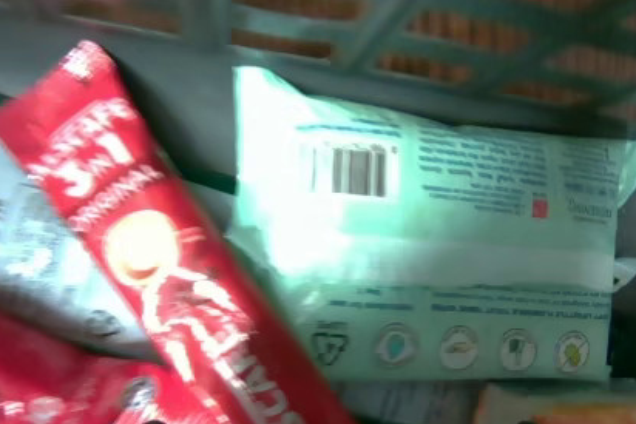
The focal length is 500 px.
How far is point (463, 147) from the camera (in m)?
0.135
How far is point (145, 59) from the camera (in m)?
0.125
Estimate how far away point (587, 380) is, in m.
0.157
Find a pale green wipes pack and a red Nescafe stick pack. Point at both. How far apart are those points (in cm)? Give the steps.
Pale green wipes pack: at (425, 228), depth ≈ 13.2 cm
Red Nescafe stick pack: at (71, 131), depth ≈ 11.8 cm
Difference across the image ≈ 8.9 cm
Depth difference = 13.2 − 11.8 = 1.4 cm
Distance = √(difference across the image² + depth difference²) = √(8.9² + 1.4²) = 9.0 cm
